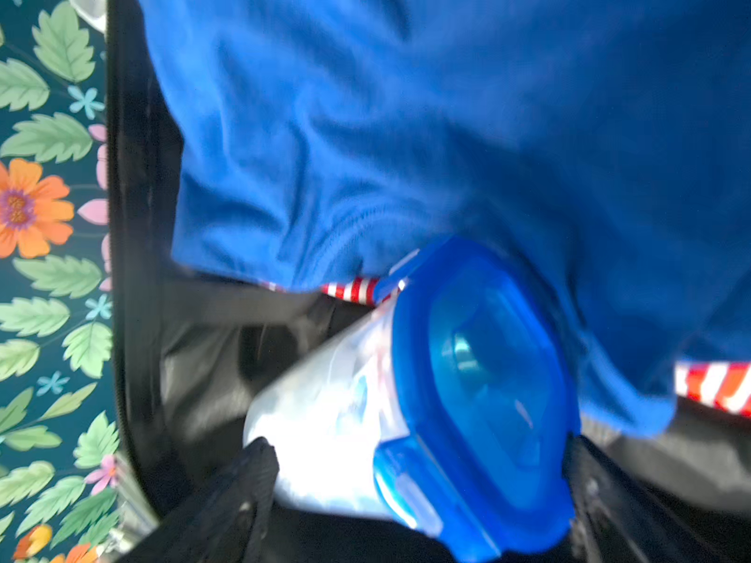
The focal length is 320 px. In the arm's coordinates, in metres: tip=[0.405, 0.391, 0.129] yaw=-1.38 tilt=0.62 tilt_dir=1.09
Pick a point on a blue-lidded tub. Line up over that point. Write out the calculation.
Blue-lidded tub: pixel (417, 427)
Spot straight below the gripper: (409, 453)
Gap right in the picture ≈ 0.008 m
Gap up in the picture ≈ 0.015 m
Picture right, in the arm's axes = (cos(yaw), sin(yaw)) = (cos(-1.38), sin(-1.38)) = (0.190, -0.982)
Picture up, in the arm's axes = (-sin(yaw), cos(yaw)) = (0.982, 0.190)
Move = gap right * picture right + gap up * picture up = 0.008 * (0.190, -0.982) + 0.015 * (0.982, 0.190) = (0.016, -0.005) m
New position = tip + move = (0.405, 0.391) + (0.016, -0.005) = (0.421, 0.386) m
Length of the move = sqrt(0.016^2 + (-0.005)^2) = 0.017 m
Lined up before the move (within 0.02 m)? 0.017 < 0.02, so yes
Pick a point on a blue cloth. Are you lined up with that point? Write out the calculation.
Blue cloth: pixel (623, 139)
Spot straight below the gripper: (409, 453)
Gap right in the picture ≈ 0.053 m
Gap up in the picture ≈ 0.088 m
Picture right, in the arm's axes = (cos(yaw), sin(yaw)) = (cos(-1.38), sin(-1.38)) = (0.190, -0.982)
Picture up, in the arm's axes = (-sin(yaw), cos(yaw)) = (0.982, 0.190)
Move = gap right * picture right + gap up * picture up = 0.053 * (0.190, -0.982) + 0.088 * (0.982, 0.190) = (0.096, -0.035) m
New position = tip + move = (0.405, 0.391) + (0.096, -0.035) = (0.501, 0.356) m
Length of the move = sqrt(0.096^2 + (-0.035)^2) = 0.102 m
Lined up (within 0.02 m)? 0.102 >= 0.02, so no
